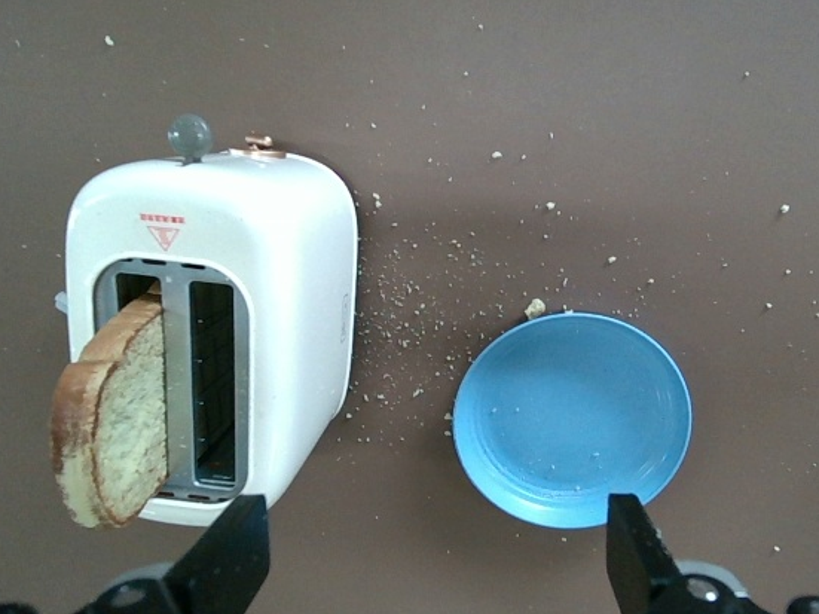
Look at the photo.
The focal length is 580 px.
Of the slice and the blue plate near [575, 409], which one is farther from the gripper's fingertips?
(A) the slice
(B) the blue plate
B
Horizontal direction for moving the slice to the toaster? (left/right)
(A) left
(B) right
B
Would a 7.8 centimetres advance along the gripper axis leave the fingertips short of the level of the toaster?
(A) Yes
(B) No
A
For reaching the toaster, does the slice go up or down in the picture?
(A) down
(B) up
B
